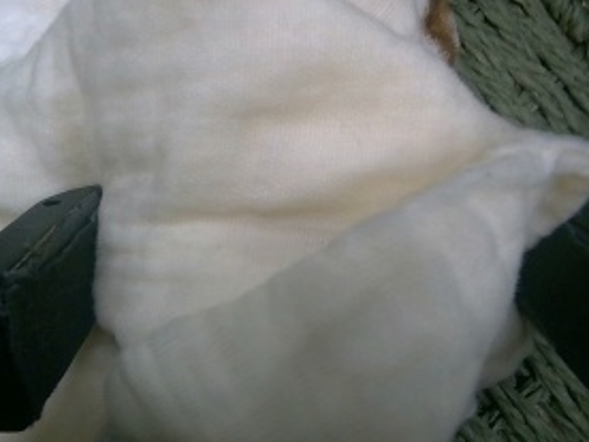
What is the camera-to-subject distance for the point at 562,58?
0.110 m

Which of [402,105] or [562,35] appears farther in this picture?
[562,35]

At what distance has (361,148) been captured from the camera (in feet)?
0.274

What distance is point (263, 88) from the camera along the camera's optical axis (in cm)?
8.2

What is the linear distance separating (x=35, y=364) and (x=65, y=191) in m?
0.035

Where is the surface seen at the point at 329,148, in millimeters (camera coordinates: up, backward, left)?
(13, -83, -6)

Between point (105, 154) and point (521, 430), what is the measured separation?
11.1 cm

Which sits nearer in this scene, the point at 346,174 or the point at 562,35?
the point at 346,174

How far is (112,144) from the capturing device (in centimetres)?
8.7

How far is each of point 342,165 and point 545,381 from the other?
0.244 feet

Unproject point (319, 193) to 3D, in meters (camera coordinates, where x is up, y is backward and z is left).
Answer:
(0.005, -0.083, -0.004)

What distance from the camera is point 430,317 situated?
0.241 ft

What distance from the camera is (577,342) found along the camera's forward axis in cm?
7.7

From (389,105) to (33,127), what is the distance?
6.8cm

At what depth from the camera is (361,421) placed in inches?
2.91

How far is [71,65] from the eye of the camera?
0.087 meters

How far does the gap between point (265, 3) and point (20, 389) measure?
0.073 m

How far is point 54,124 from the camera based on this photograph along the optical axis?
0.287 ft

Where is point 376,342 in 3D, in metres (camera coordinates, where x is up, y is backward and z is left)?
(-0.019, -0.074, -0.013)

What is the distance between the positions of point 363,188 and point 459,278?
2.2 centimetres
